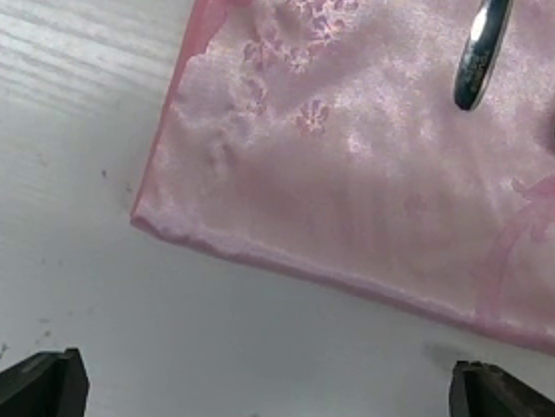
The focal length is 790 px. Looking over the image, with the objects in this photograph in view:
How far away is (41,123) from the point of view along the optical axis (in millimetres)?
326

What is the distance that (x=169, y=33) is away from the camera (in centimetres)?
33.2

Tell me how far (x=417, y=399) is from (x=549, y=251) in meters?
0.10

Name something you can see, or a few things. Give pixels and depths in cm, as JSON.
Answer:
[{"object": "cloth", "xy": [335, 141], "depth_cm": 34.5}]

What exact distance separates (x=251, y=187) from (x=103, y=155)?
6.3cm

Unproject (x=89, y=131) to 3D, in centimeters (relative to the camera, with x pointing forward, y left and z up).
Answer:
(33.0, 7.7, 3.1)

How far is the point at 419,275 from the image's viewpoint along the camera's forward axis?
35.6cm

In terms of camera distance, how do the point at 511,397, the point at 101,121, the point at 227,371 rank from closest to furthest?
the point at 511,397
the point at 101,121
the point at 227,371

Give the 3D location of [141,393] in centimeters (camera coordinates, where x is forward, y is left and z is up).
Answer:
(34.7, 6.1, -8.3)

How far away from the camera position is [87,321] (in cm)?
33.9

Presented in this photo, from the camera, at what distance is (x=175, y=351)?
34.8 cm

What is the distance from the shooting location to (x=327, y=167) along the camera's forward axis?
0.34m

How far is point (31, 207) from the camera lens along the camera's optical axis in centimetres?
32.9

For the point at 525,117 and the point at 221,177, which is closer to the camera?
the point at 221,177

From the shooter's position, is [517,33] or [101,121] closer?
[101,121]

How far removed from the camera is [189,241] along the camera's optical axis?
0.33m

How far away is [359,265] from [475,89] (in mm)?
94

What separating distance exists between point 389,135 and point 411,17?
0.05m
